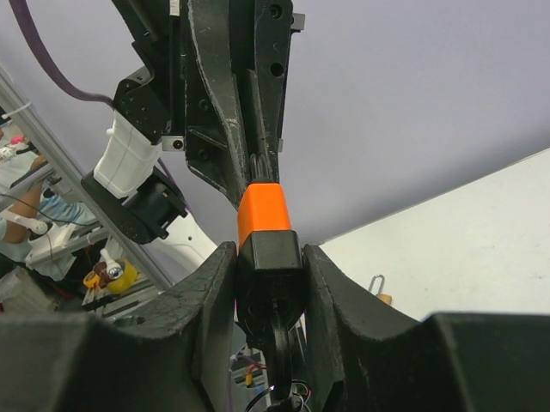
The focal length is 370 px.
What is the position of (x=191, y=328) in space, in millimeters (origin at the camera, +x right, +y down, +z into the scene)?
(-17, 24, 74)

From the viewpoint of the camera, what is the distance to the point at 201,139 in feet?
0.709

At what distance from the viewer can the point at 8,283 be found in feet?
7.106

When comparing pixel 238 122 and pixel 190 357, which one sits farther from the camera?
pixel 238 122

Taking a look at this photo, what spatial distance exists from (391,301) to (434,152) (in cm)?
36.6

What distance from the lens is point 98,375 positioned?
4.1cm

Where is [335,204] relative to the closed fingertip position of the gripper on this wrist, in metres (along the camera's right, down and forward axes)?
(0.145, -0.021, 0.733)

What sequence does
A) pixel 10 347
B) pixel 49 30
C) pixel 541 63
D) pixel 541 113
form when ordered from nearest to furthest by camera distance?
pixel 10 347 < pixel 49 30 < pixel 541 63 < pixel 541 113

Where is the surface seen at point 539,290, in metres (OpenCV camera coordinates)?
(0.430, 0.138, 0.598)

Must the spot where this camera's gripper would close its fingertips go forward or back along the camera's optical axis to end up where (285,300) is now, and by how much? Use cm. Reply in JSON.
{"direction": "back", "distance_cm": 1.9}

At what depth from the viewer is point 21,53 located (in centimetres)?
61.6

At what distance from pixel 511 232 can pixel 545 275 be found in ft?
0.365

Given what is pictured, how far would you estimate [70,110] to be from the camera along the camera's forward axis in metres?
0.677

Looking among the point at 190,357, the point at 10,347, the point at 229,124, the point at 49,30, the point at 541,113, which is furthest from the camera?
the point at 541,113

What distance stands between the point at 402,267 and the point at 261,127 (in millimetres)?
635

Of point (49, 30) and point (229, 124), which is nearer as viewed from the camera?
point (229, 124)

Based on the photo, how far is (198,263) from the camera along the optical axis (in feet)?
1.883

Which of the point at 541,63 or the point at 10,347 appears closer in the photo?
the point at 10,347

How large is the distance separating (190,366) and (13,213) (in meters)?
1.491

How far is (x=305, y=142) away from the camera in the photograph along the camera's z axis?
0.784 meters

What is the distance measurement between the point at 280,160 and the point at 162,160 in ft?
0.799

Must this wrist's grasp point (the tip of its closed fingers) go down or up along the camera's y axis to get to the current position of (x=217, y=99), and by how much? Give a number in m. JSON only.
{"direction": "up", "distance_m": 0.070}

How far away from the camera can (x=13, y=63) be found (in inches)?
24.47

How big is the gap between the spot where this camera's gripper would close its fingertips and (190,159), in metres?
0.100

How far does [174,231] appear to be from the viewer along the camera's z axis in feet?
1.812

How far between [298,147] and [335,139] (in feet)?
0.263

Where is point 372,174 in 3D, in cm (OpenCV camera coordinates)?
(22.3, -7.2, 85.0)
